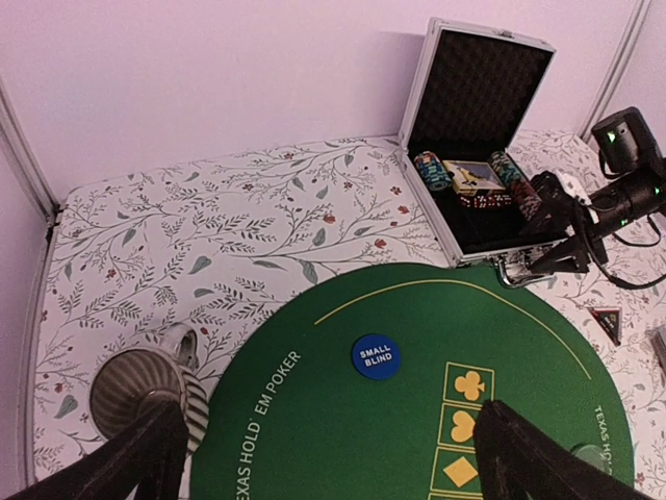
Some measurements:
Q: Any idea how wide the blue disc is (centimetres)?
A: That'd be about 4.7 centimetres.
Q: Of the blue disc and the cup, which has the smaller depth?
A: The cup, by the look of it.
